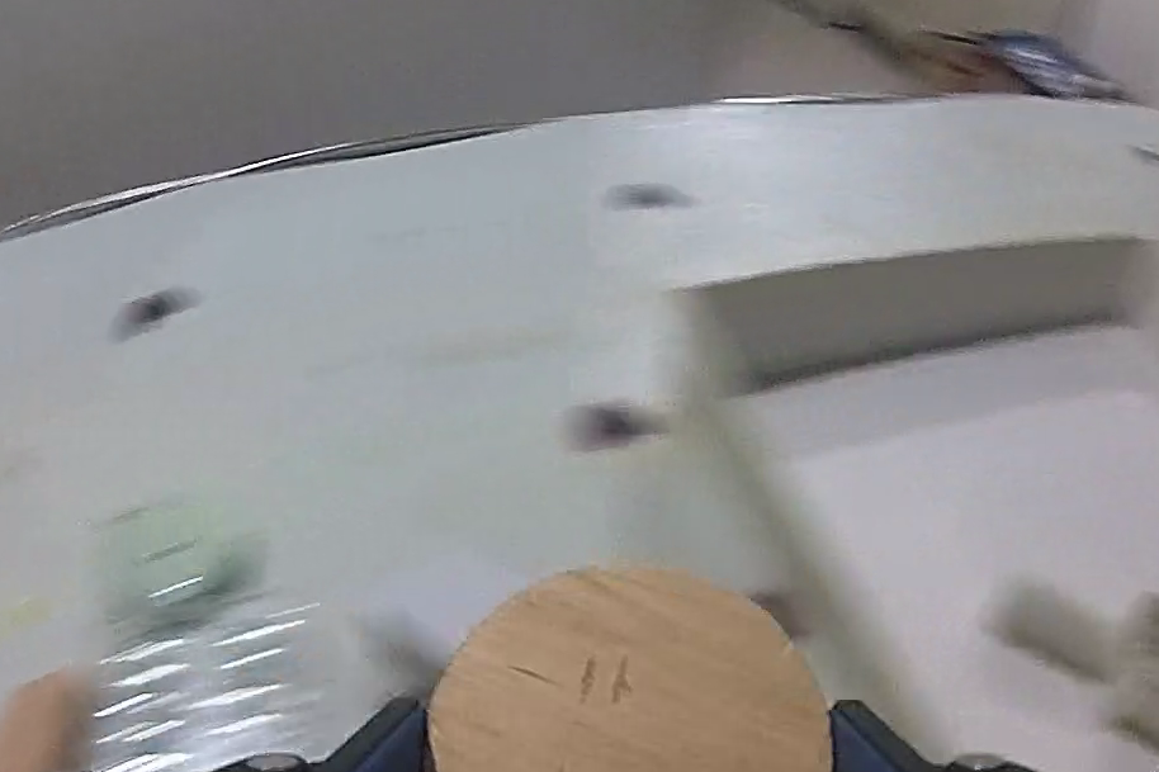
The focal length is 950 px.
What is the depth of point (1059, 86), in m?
1.653
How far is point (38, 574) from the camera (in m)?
0.303
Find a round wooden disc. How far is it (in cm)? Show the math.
Location: (632, 756)
Edge pixels: (434, 761), (829, 761)
Apparent size = 829 - 434 = 395 px
Actual size: about 5.5 cm
Depth = focal length * actual size / apparent size = 950 * 5.5 / 395 = 13.2 cm
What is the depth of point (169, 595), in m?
0.291
